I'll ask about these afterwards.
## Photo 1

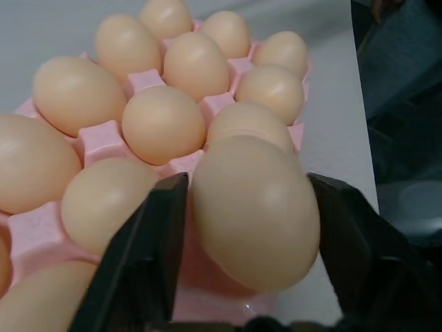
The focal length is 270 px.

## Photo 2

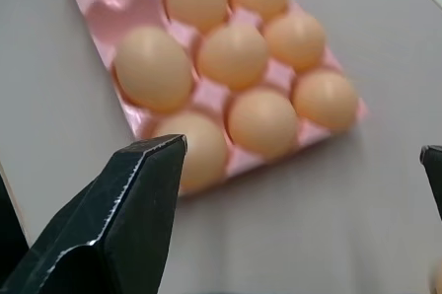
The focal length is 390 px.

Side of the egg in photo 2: left.
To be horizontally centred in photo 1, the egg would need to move right.
